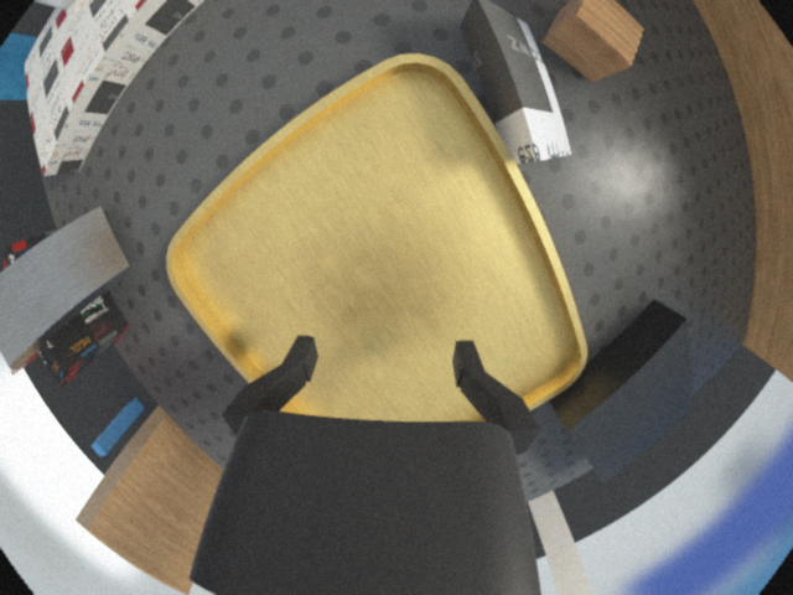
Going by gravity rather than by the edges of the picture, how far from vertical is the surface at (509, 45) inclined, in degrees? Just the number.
50
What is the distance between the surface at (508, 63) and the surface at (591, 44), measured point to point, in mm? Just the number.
67
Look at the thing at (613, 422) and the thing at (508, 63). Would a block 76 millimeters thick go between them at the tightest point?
yes
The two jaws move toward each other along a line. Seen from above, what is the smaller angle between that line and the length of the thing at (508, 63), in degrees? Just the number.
72
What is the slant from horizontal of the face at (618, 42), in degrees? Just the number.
1
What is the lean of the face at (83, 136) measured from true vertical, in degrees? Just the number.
0
